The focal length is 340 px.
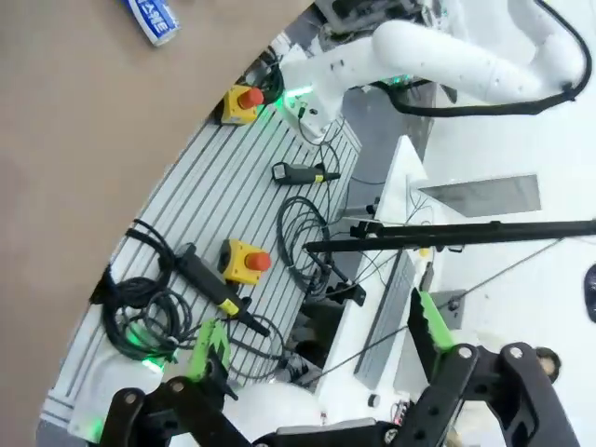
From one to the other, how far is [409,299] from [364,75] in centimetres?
73.0

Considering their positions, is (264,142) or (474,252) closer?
(264,142)

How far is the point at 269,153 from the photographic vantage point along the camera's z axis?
0.79 m

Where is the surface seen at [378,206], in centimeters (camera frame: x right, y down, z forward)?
(24.2, -6.8, 100.7)

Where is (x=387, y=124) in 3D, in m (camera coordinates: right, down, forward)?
(0.878, -1.031, 3.155)

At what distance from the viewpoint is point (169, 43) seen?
44.3 cm

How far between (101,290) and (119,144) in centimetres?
23.5

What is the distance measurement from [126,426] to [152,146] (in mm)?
419

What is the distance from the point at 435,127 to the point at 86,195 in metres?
4.27

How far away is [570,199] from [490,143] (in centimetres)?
118.1

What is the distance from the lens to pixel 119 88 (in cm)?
38.7

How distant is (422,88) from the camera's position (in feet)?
12.63

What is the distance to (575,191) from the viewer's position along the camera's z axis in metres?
2.25

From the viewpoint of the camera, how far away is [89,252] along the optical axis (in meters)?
0.36

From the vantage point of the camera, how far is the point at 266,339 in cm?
74.1

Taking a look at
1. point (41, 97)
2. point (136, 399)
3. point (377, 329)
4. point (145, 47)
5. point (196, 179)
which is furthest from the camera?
point (377, 329)

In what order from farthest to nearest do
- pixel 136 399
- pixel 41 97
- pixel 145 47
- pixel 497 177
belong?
pixel 497 177 → pixel 145 47 → pixel 41 97 → pixel 136 399

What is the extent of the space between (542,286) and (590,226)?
2.25m

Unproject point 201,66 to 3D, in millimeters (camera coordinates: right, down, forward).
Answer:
(-158, -263, 491)

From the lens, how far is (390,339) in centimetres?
98.8

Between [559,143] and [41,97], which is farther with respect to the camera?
[559,143]

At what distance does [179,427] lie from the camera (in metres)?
0.09

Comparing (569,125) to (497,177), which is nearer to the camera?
(497,177)
